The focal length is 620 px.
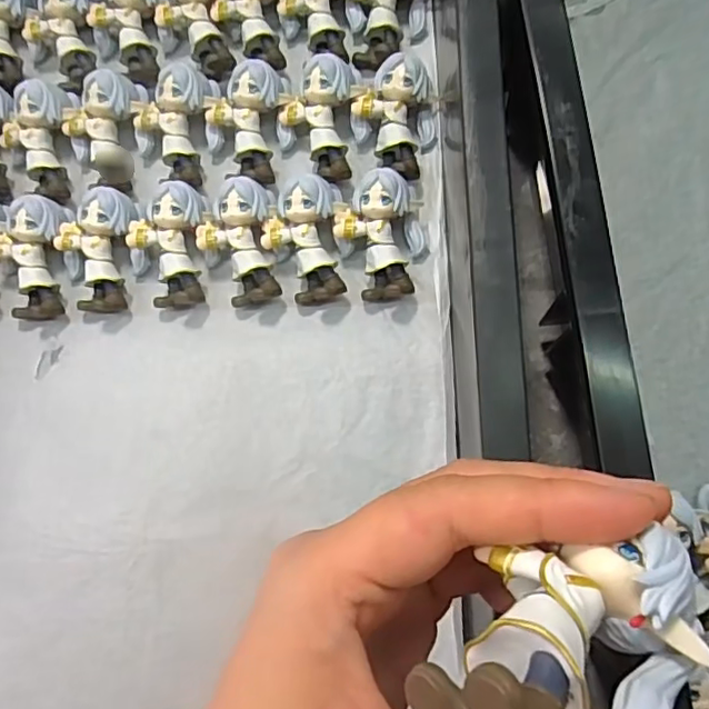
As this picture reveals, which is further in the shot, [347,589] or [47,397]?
[47,397]

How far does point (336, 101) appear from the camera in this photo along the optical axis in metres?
0.311

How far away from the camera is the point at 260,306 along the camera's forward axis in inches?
12.71

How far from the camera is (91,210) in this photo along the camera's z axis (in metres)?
0.310

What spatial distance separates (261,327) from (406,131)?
122 millimetres

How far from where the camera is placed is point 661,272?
30.6 cm

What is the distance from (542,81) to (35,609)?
307mm

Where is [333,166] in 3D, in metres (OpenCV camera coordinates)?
(-0.010, -0.094, 0.311)

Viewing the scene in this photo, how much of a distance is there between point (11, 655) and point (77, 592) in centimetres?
3.6

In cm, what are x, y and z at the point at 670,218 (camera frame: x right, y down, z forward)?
(15.7, -6.8, 31.0)

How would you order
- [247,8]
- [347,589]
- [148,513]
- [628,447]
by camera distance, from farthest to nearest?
[247,8] → [148,513] → [628,447] → [347,589]

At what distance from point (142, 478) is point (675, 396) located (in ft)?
0.839

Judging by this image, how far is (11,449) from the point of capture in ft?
1.003

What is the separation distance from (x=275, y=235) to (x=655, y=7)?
9.12 inches

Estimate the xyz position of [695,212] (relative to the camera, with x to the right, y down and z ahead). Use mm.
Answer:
(169, -70, 309)

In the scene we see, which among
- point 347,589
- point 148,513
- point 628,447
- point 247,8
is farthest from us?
point 247,8

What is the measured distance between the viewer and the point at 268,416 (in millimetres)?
303

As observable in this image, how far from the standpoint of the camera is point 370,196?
0.298m

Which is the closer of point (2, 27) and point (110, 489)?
point (110, 489)

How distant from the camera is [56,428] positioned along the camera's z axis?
30.6 cm

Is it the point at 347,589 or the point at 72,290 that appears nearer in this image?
the point at 347,589

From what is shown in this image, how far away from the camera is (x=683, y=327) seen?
30.2 centimetres

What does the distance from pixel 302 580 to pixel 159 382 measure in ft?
0.671
